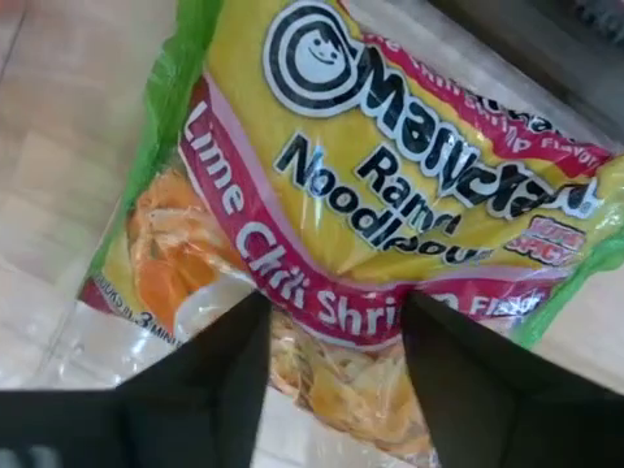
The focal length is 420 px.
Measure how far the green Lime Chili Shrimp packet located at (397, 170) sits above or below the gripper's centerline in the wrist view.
0.038 m up

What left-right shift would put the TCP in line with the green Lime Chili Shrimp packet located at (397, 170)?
0.010 m right

